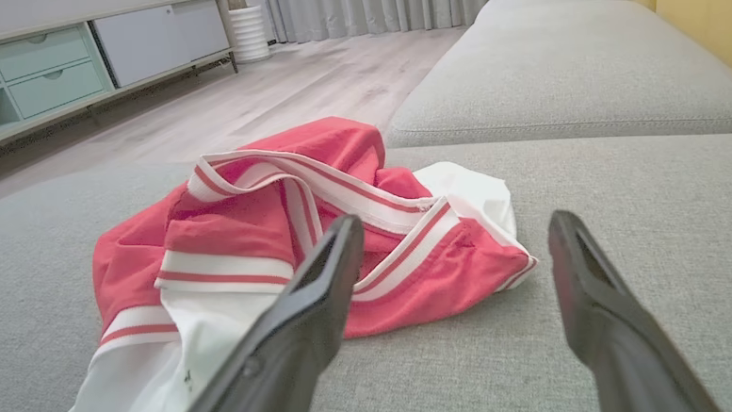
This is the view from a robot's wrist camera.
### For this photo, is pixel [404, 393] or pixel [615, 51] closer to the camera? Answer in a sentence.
Of pixel [404, 393] and pixel [615, 51], the lower depth value goes to pixel [404, 393].

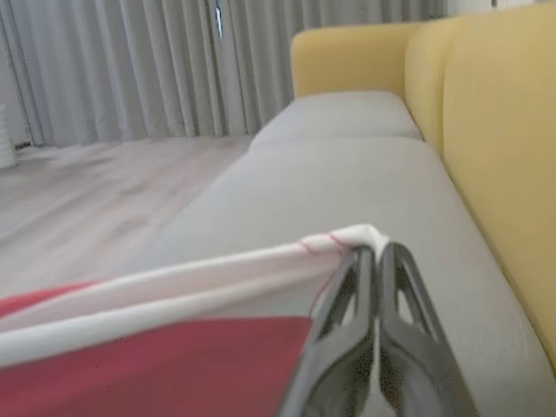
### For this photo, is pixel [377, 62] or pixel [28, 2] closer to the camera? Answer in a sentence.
Of pixel [377, 62] and pixel [28, 2], the lower depth value goes to pixel [377, 62].

